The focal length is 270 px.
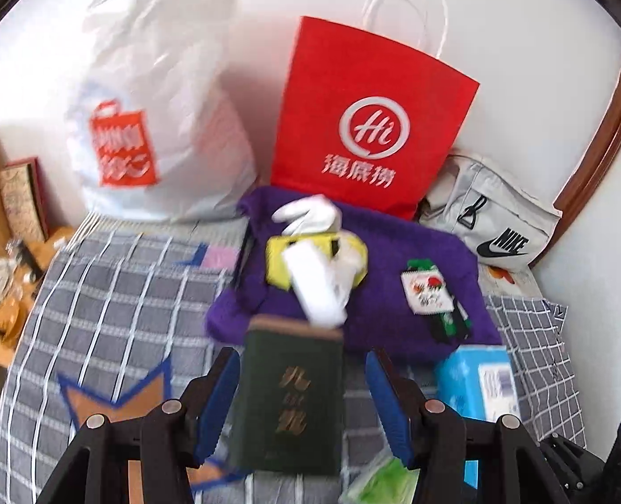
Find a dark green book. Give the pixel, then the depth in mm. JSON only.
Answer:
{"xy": [292, 393], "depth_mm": 170}

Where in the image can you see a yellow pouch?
(277, 263)

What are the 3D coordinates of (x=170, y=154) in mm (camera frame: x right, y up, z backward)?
(-134, 99, -230)

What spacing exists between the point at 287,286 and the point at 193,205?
15.2 cm

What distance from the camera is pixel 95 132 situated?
20.0cm

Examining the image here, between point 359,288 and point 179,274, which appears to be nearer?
point 179,274

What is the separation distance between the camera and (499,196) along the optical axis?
0.365m

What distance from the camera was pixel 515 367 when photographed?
0.298m

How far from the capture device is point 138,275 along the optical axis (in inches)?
10.37

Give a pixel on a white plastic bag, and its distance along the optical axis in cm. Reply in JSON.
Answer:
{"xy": [152, 122], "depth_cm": 19.9}

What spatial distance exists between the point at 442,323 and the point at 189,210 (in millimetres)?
347

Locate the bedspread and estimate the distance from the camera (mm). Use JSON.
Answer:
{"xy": [107, 313], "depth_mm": 223}

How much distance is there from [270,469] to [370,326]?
0.191m

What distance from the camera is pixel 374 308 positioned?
30.9 cm

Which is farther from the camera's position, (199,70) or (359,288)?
(359,288)

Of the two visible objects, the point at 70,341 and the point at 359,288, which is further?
the point at 359,288

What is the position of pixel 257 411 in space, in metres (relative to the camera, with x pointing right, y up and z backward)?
(-0.035, -0.105, -0.156)

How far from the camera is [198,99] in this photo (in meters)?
0.203

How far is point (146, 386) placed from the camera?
190 millimetres

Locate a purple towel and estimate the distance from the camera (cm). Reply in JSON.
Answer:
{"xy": [401, 260], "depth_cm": 38.0}

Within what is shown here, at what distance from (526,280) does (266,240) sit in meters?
0.572

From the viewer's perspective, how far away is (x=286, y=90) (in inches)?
10.85

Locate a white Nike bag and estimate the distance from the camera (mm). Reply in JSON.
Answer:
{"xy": [490, 224], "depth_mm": 388}
